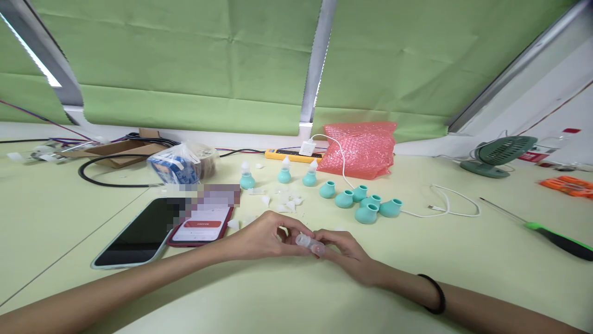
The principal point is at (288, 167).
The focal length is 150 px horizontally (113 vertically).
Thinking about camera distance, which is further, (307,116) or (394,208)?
(307,116)

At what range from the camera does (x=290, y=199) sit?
333mm

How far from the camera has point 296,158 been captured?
0.493 m

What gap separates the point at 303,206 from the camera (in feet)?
1.091

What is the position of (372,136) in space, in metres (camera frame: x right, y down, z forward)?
(0.250, -0.122, 0.439)

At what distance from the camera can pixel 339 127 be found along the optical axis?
51.1 cm

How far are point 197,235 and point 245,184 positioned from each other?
0.521ft

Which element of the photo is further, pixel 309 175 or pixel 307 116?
pixel 307 116

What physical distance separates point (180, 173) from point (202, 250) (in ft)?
0.717

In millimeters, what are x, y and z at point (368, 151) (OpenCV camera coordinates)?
(236, -64, 433)

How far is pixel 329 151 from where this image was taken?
477mm

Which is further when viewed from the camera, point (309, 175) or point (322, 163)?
point (322, 163)

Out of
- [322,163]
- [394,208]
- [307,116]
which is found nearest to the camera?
[394,208]

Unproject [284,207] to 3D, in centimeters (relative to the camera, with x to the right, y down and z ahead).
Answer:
(-0.8, 11.3, 31.7)

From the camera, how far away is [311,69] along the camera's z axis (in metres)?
0.477

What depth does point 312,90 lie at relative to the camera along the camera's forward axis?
52.3cm

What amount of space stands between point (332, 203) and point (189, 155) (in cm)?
34.6

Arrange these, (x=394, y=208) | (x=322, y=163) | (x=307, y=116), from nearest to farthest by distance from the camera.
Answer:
(x=394, y=208) < (x=322, y=163) < (x=307, y=116)

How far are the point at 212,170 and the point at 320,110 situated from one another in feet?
1.430

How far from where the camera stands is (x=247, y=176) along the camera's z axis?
35.2 centimetres

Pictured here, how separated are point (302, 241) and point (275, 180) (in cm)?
23.5

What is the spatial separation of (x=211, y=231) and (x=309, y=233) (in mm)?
170

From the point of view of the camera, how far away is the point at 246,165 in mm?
331
